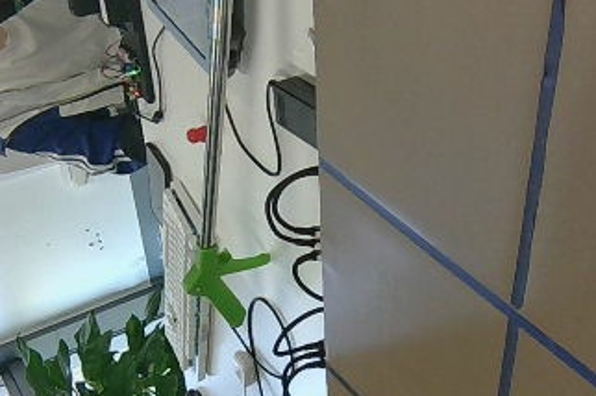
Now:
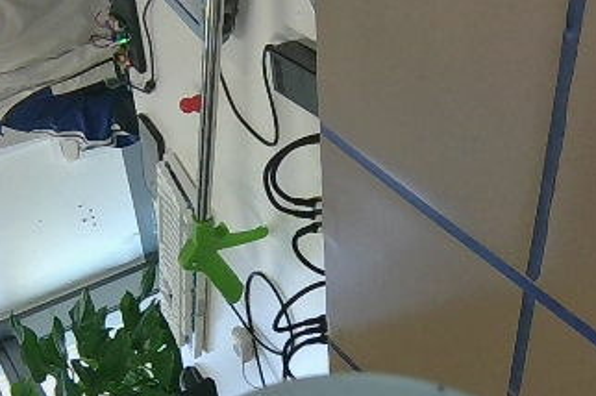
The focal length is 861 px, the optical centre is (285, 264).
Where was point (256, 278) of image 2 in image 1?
[258, 303]
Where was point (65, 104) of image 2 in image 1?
[70, 126]
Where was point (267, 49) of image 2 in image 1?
[270, 83]
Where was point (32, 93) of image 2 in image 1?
[39, 113]
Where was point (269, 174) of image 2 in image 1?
[271, 204]
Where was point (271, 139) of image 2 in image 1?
[273, 169]
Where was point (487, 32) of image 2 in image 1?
[473, 76]
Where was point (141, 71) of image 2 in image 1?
[150, 101]
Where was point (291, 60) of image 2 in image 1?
[293, 95]
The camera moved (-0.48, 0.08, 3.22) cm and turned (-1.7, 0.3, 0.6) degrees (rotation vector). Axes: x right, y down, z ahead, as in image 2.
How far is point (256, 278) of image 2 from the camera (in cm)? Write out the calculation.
Same point in image 1: (258, 303)
Lens distortion: small
With the camera's turn undone = (258, 303) rotated by (1.7, -0.3, -0.6) degrees = (254, 278)
Parallax in x = 254 - 256 = -2 px, too small to triangulate
Estimated depth ≈ 118.2 cm
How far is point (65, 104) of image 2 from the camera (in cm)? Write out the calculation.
Same point in image 1: (70, 126)
Lens distortion: small
With the camera's turn undone = (70, 126) rotated by (1.7, -0.3, -0.6) degrees = (62, 102)
Parallax in x = 62 - 65 = -3 px, too small to triangulate
Estimated depth ≈ 164.6 cm
